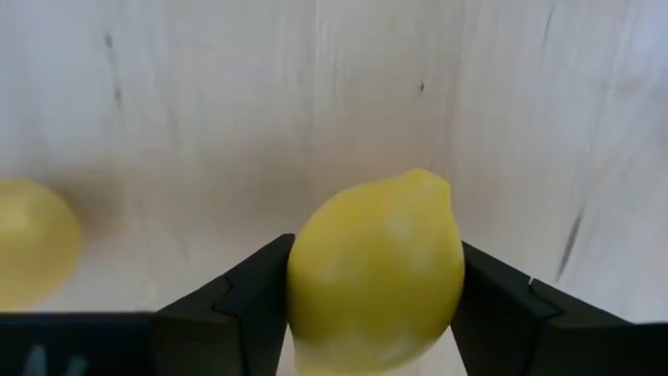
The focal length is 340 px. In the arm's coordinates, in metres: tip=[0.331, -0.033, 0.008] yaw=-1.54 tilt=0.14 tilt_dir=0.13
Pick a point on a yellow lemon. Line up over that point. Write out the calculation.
Yellow lemon: at (377, 261)
Spot straight below the gripper: (368, 250)
Error right in the picture: about -0.001 m
Error up in the picture: about 0.011 m (measured parallel to the ground, though from here the point appears below the landing spot)
Picture right, in the arm's axes = (cos(yaw), sin(yaw)) = (cos(-1.54), sin(-1.54)) = (0.031, -1.000)
Picture up, in the arm's axes = (-sin(yaw), cos(yaw)) = (1.000, 0.031)
Move = error right * picture right + error up * picture up = -0.001 * (0.031, -1.000) + 0.011 * (1.000, 0.031) = (0.011, 0.001) m
New position = tip + move = (0.331, -0.033) + (0.011, 0.001) = (0.342, -0.032) m
Distance to move = sqrt(0.011^2 + 0.001^2) = 0.011 m
Lined up already (within 0.02 m)? 0.011 < 0.02, so yes
